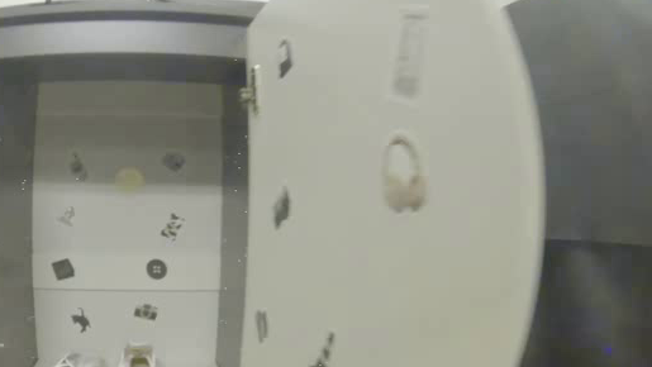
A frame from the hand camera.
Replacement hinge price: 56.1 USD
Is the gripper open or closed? It can't be told for sure, because the gripper's fingers aren't clearly visible in the photo.
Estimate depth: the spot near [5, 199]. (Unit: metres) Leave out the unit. 0.454
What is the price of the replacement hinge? The replacement hinge costs 56.1 USD.
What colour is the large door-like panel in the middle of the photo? It is off-white.
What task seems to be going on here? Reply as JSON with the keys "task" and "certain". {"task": "opening or closing a cabinet door", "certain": false}
